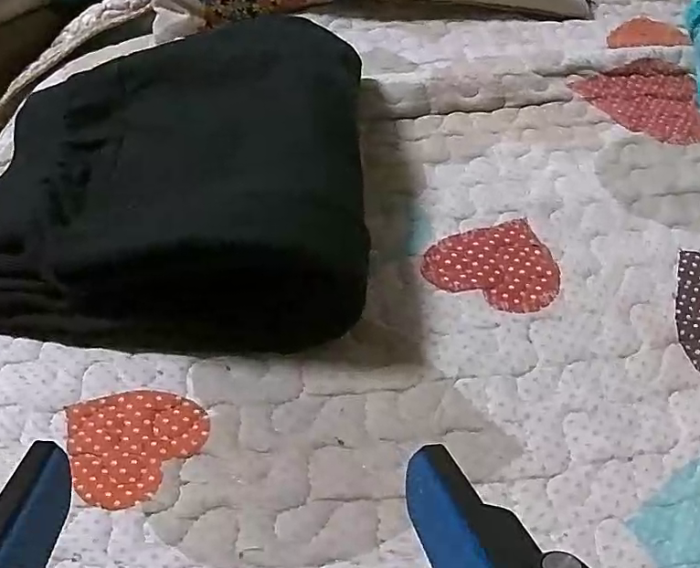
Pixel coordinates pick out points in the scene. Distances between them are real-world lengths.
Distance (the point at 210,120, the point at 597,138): 8.6in
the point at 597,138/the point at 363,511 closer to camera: the point at 363,511
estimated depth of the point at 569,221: 10.4in
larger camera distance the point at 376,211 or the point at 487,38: the point at 487,38
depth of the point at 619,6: 16.1in
